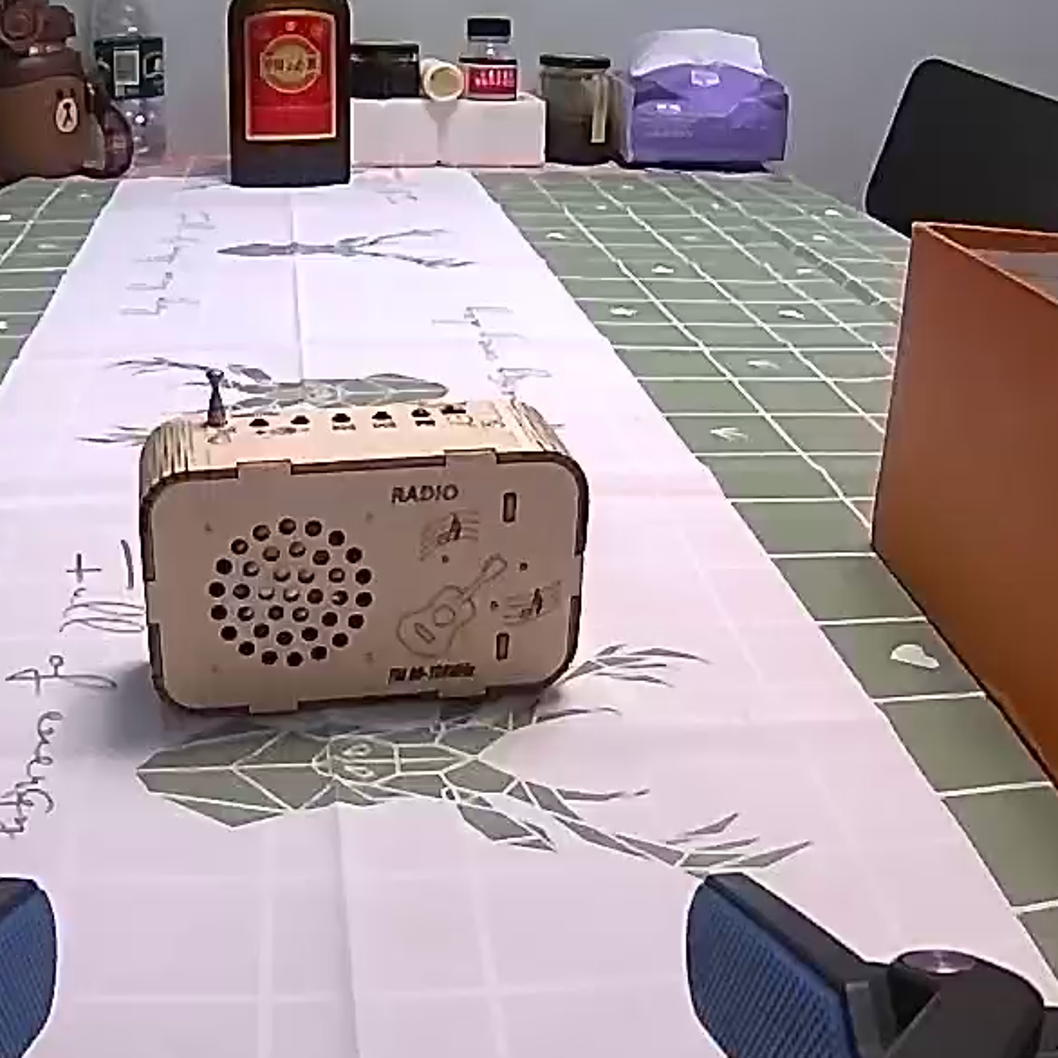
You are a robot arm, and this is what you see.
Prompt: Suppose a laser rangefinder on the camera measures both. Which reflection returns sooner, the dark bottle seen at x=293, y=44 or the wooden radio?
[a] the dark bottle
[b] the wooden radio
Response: b

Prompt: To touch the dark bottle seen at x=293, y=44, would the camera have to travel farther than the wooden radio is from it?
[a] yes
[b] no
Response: a

